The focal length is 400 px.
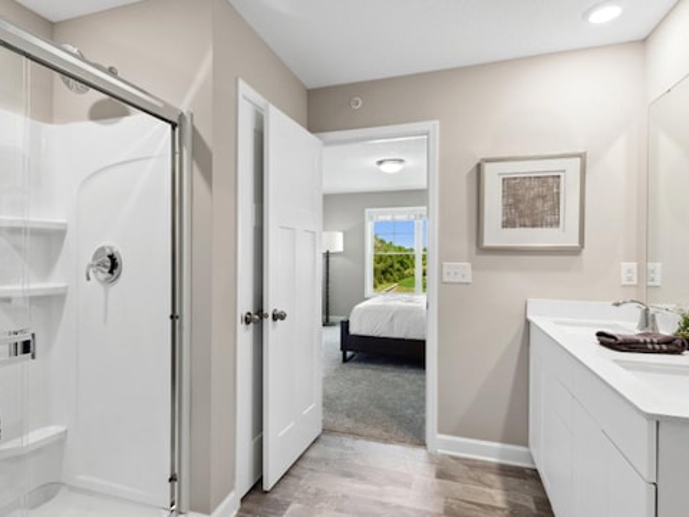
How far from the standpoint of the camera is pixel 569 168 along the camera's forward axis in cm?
240

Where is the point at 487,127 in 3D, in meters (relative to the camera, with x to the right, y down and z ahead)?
(0.88, -0.82, 2.54)

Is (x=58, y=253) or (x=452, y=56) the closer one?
(x=58, y=253)

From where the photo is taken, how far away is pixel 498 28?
2132 millimetres

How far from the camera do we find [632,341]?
1624mm

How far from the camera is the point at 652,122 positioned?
2205 mm

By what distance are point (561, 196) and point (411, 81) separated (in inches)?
46.9

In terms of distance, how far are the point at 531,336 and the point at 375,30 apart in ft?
6.35

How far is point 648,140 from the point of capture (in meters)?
2.27

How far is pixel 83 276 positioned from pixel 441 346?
6.82 feet

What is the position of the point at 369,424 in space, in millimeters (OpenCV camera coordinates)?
(182, 1239, 3000)

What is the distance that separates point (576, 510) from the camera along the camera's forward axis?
1534mm

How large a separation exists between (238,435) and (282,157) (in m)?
1.48

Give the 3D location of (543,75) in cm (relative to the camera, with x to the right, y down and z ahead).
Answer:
(118, -109, 245)

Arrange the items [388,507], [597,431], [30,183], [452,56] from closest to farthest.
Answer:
[597,431] → [30,183] → [388,507] → [452,56]

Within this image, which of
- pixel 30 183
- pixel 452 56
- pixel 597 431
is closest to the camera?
pixel 597 431

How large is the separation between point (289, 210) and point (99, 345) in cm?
119

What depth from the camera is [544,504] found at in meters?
2.08

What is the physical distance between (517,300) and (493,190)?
693mm

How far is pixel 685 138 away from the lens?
1.87m

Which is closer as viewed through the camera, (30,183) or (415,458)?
(30,183)

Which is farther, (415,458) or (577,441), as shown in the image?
(415,458)

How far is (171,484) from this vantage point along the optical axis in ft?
5.75
